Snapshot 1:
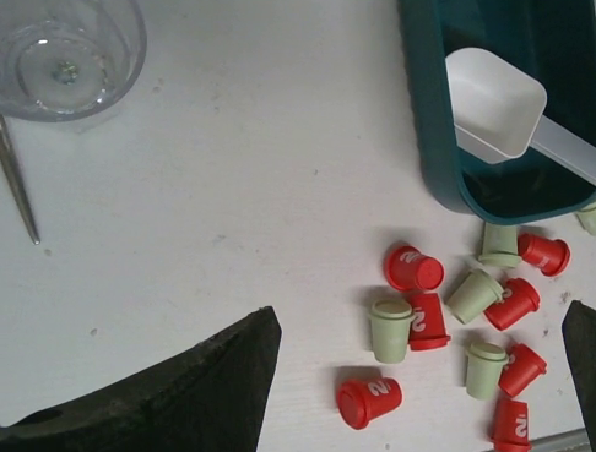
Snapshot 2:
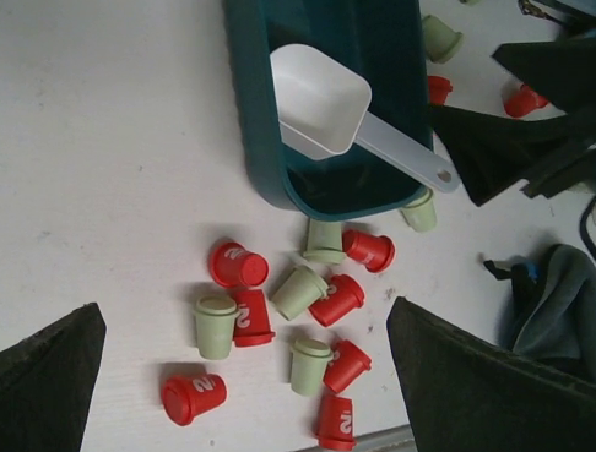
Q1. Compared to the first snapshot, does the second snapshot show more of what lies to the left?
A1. no

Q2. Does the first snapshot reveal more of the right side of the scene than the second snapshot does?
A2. no

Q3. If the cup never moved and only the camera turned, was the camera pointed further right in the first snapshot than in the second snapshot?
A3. no

